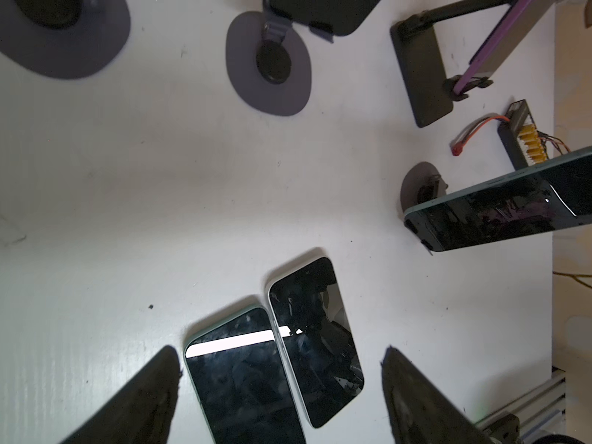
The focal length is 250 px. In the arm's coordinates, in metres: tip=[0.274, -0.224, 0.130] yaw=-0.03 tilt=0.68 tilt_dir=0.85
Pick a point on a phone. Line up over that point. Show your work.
Phone: pixel (567, 191)
Where the gripper would land: (211, 294)
Error right in the image ≈ 0.240 m
Error up in the image ≈ 0.075 m
Image right, in the arm's axes = (cos(yaw), sin(yaw)) = (cos(-0.03), sin(-0.03)) = (1.000, -0.030)
Image up, in the arm's axes = (-sin(yaw), cos(yaw)) = (0.030, 1.000)
Move = error right · image right + error up · image up = 0.240 · (1.000, -0.030) + 0.075 · (0.030, 1.000) = (0.242, 0.068) m
Target = tip + move = (0.274, -0.224) + (0.242, 0.068) = (0.516, -0.156) m
Distance to move = √(0.242² + 0.068²) = 0.251 m
Lined up to begin with (within 0.02 m)? 0.251 ≥ 0.02, so no
